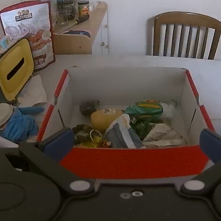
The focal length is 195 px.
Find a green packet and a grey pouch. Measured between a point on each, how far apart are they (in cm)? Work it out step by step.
Green packet: pixel (145, 107), depth ≈ 39.5 cm
Grey pouch: pixel (120, 135), depth ≈ 35.2 cm
Gap in the image plane ≈ 6.6 cm
Depth gap = 39.5 - 35.2 = 4.3 cm
Distance = √(gap in the image plane² + depth gap²) = √(6.6² + 4.3²) = 7.9 cm
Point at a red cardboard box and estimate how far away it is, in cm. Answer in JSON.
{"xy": [132, 161], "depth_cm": 28.0}
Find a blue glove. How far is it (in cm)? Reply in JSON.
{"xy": [21, 124], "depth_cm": 37.4}
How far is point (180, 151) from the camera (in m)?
0.27
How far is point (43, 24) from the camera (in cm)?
54.6
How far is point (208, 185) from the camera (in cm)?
5.7
